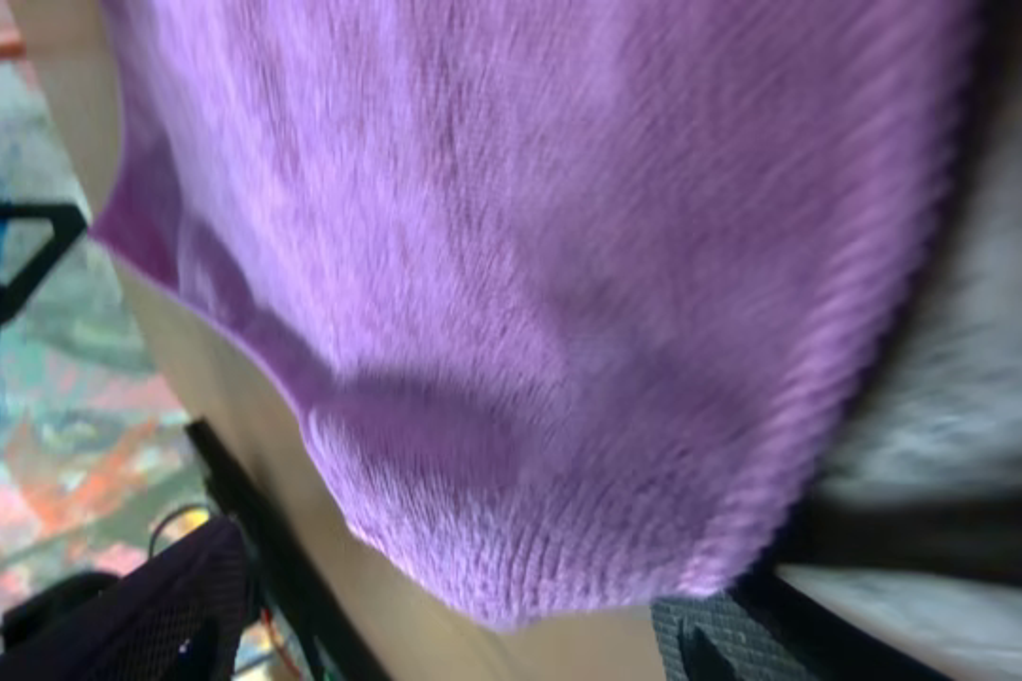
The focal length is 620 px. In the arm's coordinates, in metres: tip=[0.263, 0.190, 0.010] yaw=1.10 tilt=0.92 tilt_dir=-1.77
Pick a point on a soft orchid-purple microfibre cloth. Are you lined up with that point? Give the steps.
Soft orchid-purple microfibre cloth: at (540, 218)
Spot straight below the gripper: (486, 533)
Offset right in the picture ≈ -0.011 m, after correcting for the viewing angle (in raw pixels, the point is right of the landing spot)
Offset up in the picture ≈ 0.046 m
Picture right, in the arm's axes = (cos(yaw), sin(yaw)) = (cos(1.10), sin(1.10)) = (0.454, 0.891)
Picture up, in the arm's axes = (-sin(yaw), cos(yaw)) = (-0.891, 0.454)
Move = offset right · picture right + offset up · picture up = -0.011 · (0.454, 0.891) + 0.046 · (-0.891, 0.454) = (-0.046, 0.011) m
Goal = tip + move = (0.263, 0.190) + (-0.046, 0.011) = (0.217, 0.201) m
Distance to move = √((-0.046)² + 0.011²) = 0.047 m
Lined up (within 0.02 m)? 0.047 ≥ 0.02, so no
